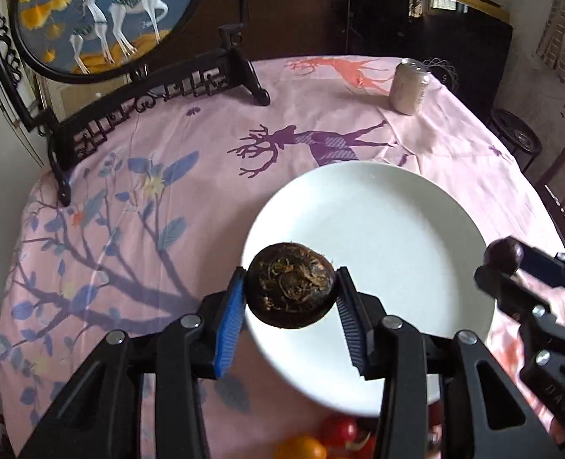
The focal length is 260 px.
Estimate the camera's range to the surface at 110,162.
0.338m
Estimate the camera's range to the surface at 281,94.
0.417m
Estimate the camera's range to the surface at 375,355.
0.070m
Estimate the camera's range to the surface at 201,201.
0.292m
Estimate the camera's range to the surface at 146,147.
0.348m
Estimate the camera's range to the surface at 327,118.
0.374m
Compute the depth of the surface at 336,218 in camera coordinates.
0.273m
